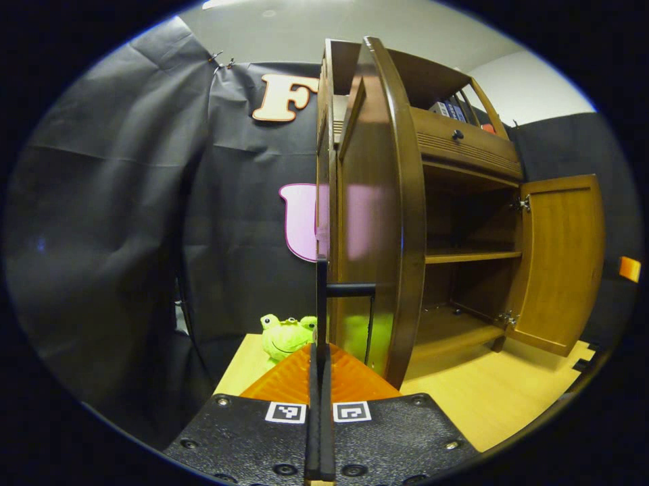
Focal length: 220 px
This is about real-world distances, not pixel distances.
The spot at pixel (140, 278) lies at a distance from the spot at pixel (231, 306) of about 35.0 centimetres.
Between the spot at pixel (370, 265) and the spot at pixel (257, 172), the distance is 61.8 centimetres.
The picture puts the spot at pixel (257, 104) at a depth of 64.1 centimetres.
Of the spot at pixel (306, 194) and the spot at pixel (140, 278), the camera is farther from the spot at pixel (306, 194).
